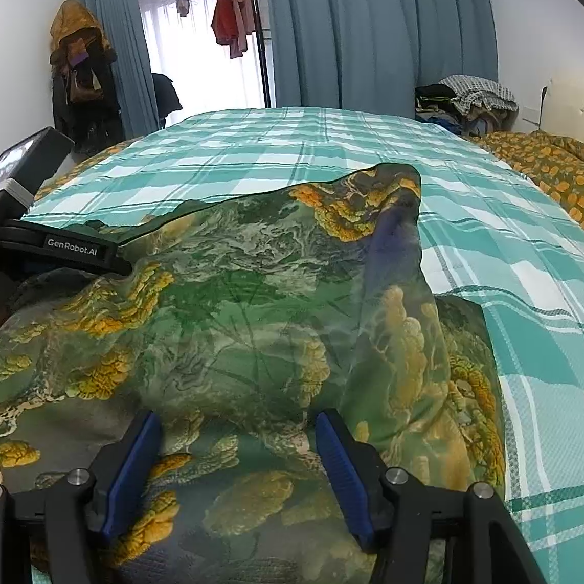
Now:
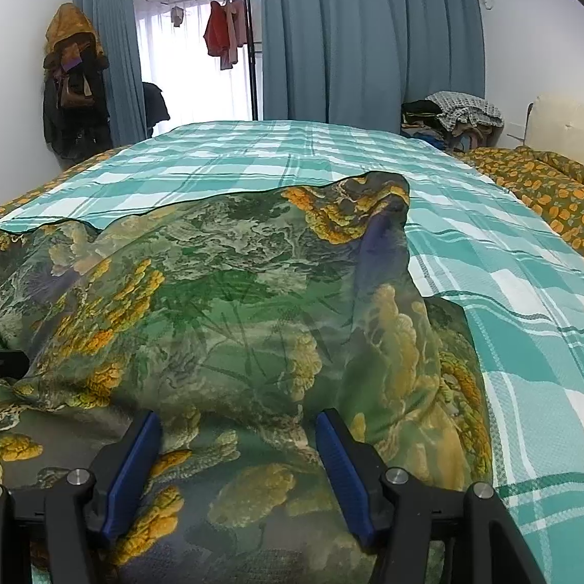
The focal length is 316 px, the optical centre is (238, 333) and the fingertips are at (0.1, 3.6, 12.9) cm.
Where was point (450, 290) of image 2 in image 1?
[468, 285]
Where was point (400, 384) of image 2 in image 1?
[405, 393]
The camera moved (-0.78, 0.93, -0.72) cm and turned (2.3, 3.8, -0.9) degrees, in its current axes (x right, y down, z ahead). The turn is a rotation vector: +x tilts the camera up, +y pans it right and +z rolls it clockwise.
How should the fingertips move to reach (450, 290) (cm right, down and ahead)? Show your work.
In image 1: (468, 285)
Lens distortion: too large to triangulate
Depth ≈ 24.4 cm
Right of the camera ≈ 19.8 cm
Down from the camera ≈ -4.0 cm
Offset = (right, down, depth) − fingertips = (19.8, -4.0, 24.4) − (0.1, 3.6, 12.9) = (19.7, -7.6, 11.5) cm
Would closing now pinch that exact spot? no
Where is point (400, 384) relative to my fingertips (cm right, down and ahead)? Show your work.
In image 1: (405, 393)
Lens distortion: too large to triangulate
Depth ≈ 11.9 cm
Right of the camera ≈ 6.8 cm
Down from the camera ≈ 2.2 cm
Offset = (right, down, depth) − fingertips = (6.8, 2.2, 11.9) − (0.1, 3.6, 12.9) = (6.7, -1.4, -1.0) cm
Would closing now pinch that exact spot? no
